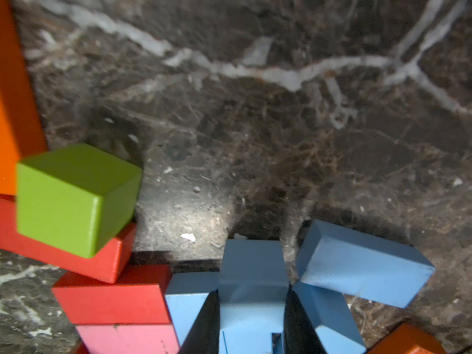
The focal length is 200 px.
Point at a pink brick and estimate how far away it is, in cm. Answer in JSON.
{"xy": [109, 340], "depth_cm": 12.5}
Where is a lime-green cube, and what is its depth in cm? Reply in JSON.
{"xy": [77, 185], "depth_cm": 7.2}
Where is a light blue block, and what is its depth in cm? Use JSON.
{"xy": [189, 287], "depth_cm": 11.2}
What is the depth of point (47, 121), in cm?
9.2
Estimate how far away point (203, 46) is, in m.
0.080
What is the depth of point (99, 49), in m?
0.082
